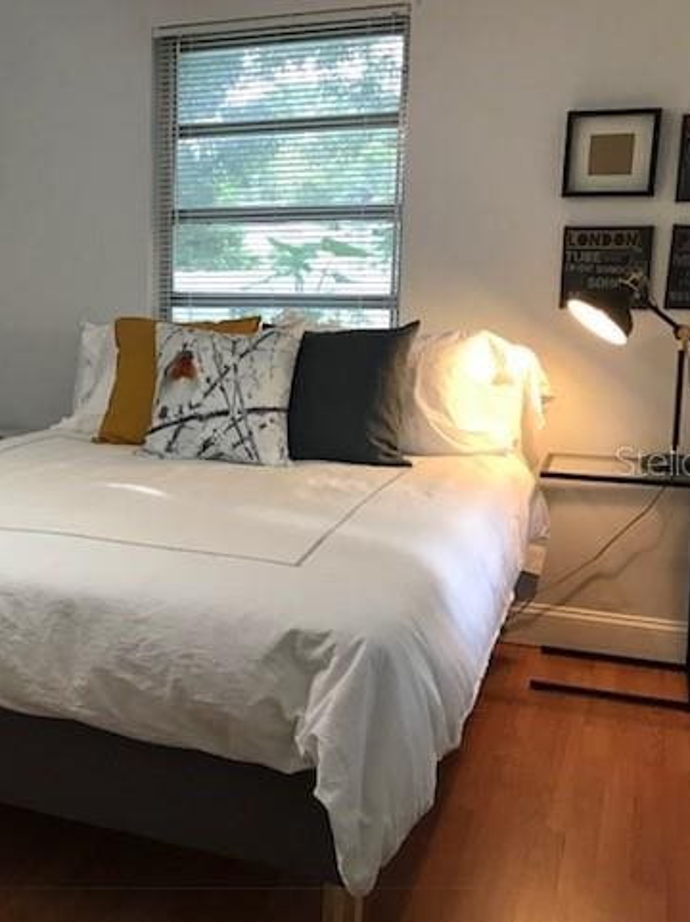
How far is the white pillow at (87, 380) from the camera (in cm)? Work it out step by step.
Edge pixels: (107, 323), (76, 433)
Physical span: about 36.9 cm
Span in the image = sqrt((107 - 76)^2 + (433 - 323)^2) = 114 px
Focal length: about 1130 px
Distance from the camera = focal length * physical span / span in the image = 1130 * 36.9 / 114 = 365.8 cm
